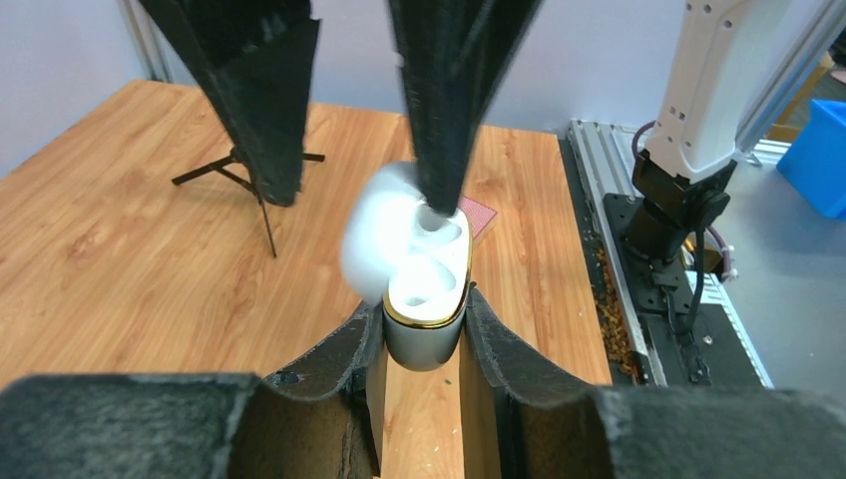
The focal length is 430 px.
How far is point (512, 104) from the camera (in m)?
0.742
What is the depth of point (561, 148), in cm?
72.6
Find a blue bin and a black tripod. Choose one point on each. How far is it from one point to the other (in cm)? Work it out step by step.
Blue bin: pixel (812, 165), depth ≈ 63.5 cm
Black tripod: pixel (218, 165), depth ≈ 51.3 cm
Difference in the image plane ≈ 82.3 cm
Depth difference = 63.5 − 51.3 = 12.2 cm
Straight-line distance = √(difference in the image plane² + depth difference²) = √(82.3² + 12.2²) = 83.2 cm
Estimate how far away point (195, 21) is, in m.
0.110
